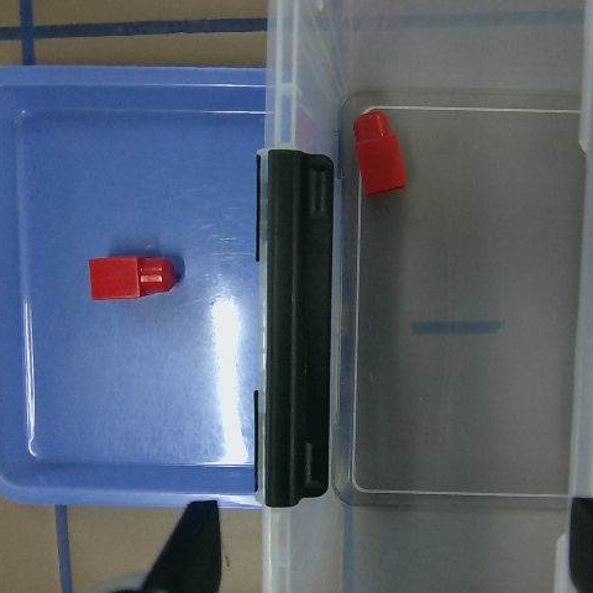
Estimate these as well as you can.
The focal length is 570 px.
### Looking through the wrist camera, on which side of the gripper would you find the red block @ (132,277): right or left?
left

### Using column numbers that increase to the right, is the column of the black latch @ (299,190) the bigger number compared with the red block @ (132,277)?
yes

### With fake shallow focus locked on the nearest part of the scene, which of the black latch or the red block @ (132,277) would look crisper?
the black latch

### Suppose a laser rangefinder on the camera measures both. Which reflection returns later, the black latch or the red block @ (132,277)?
the red block

